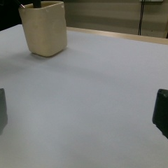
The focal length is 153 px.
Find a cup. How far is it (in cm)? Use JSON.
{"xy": [44, 28], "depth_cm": 31.6}
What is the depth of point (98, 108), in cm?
21.3
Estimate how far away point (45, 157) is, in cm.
16.2
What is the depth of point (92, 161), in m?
0.15
